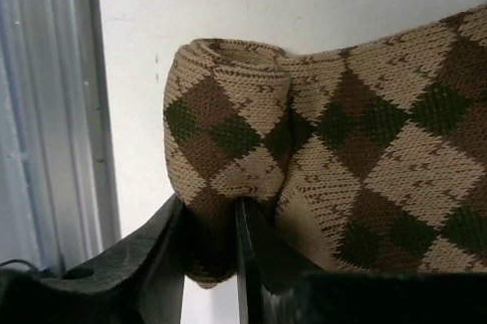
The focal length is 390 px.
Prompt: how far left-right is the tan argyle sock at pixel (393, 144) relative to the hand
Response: Right by 54 millimetres

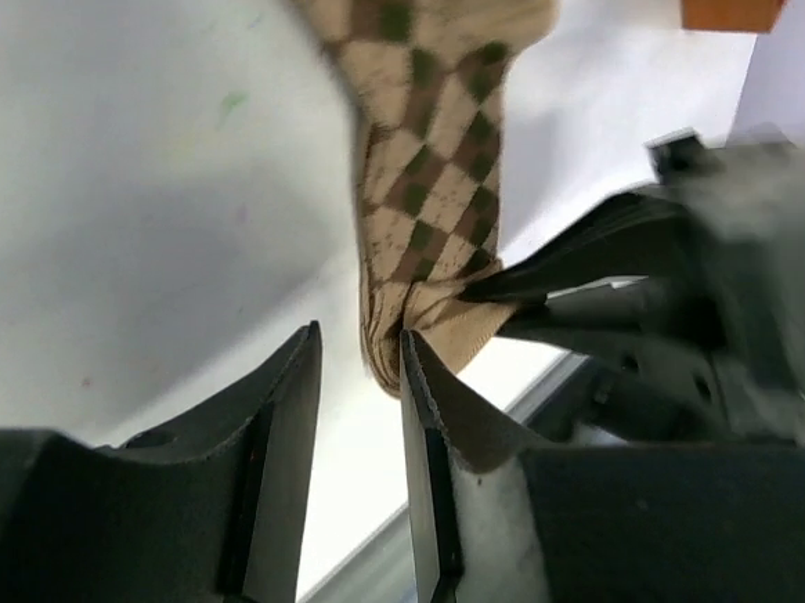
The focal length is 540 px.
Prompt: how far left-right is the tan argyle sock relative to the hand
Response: Right by 18 millimetres

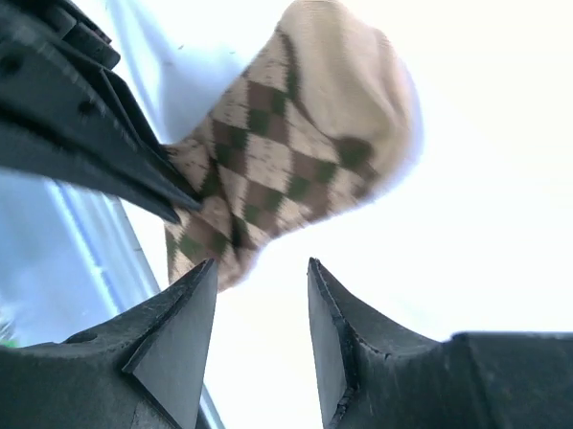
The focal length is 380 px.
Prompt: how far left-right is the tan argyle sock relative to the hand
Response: Right by 19 millimetres

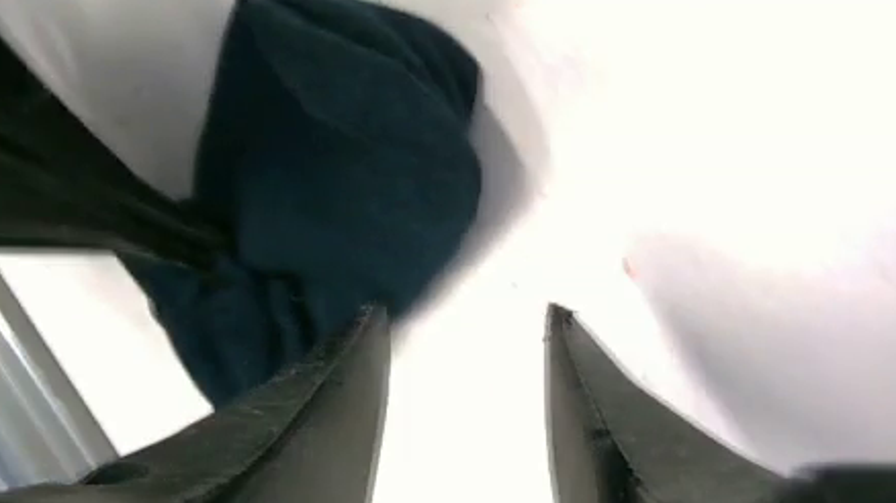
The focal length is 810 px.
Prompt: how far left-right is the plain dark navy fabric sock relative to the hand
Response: Left by 34 millimetres

